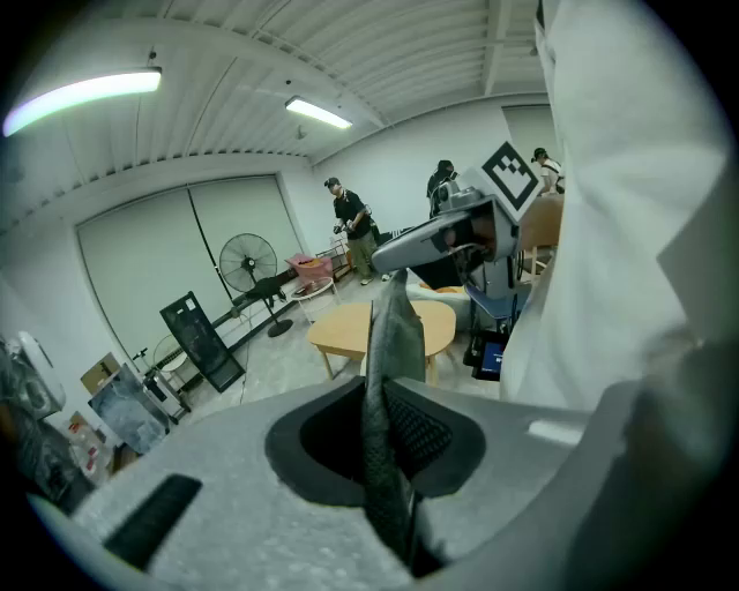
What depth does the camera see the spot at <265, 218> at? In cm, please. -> about 299 cm
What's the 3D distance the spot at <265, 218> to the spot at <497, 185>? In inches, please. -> about 151 in
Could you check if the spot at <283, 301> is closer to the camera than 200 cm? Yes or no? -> no
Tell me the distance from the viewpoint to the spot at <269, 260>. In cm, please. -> about 226 cm
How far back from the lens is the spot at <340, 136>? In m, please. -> about 2.95 m
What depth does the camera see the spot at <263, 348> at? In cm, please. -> about 209 cm
